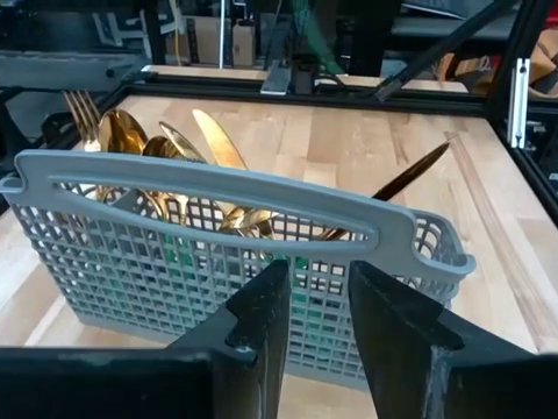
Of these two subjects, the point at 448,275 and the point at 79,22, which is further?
the point at 79,22

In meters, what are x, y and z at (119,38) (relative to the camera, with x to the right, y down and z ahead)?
(-1.202, -1.280, 2.804)

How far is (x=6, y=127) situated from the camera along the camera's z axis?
2133 mm

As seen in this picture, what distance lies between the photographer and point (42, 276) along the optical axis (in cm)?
40.6

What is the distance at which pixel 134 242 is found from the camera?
0.262 m

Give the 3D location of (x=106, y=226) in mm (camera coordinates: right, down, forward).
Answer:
(-121, 12, 261)

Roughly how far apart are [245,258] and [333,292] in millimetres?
65

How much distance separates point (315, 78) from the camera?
0.740m

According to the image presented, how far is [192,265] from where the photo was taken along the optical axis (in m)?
0.266

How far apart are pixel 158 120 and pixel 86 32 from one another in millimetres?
3362

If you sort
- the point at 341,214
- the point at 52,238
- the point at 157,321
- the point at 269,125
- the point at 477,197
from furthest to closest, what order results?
1. the point at 269,125
2. the point at 477,197
3. the point at 157,321
4. the point at 52,238
5. the point at 341,214

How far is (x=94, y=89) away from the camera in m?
3.029

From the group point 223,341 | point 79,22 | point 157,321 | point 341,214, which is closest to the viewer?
point 223,341

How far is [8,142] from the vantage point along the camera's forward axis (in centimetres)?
217.0

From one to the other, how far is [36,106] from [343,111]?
2.902 m

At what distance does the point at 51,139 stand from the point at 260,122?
1.186 ft

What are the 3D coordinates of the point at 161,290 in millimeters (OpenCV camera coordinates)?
(-92, 63, 291)

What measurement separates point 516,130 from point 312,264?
1.868 feet

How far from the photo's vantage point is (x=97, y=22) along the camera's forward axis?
9.113ft

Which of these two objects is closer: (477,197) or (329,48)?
(477,197)

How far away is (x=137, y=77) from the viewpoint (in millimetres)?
823

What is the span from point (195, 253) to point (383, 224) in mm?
127

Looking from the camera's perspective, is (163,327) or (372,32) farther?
(372,32)
